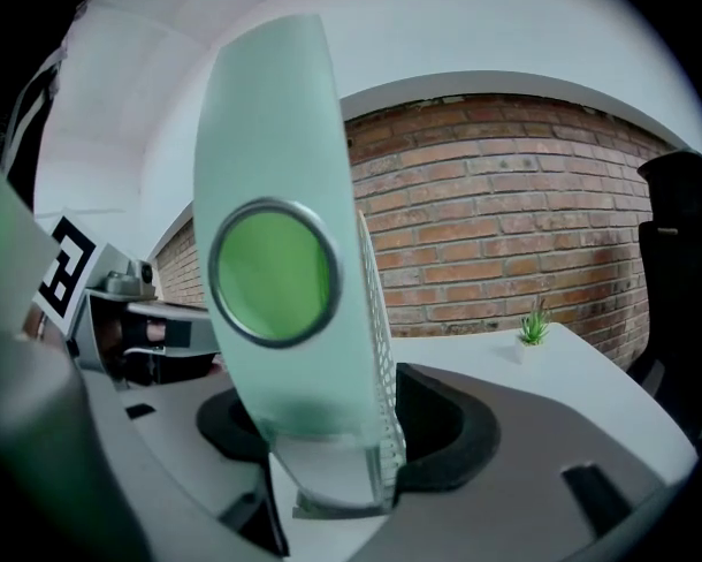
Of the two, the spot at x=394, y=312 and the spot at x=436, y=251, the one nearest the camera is the spot at x=436, y=251.
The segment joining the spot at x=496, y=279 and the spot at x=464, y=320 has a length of 153 millimetres.
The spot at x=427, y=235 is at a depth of 462 millimetres.
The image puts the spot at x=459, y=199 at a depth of 412 millimetres.
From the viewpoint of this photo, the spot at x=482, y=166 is 367 millimetres away.
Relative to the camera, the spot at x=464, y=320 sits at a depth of 462 millimetres.
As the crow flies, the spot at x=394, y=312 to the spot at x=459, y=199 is 384 millimetres.
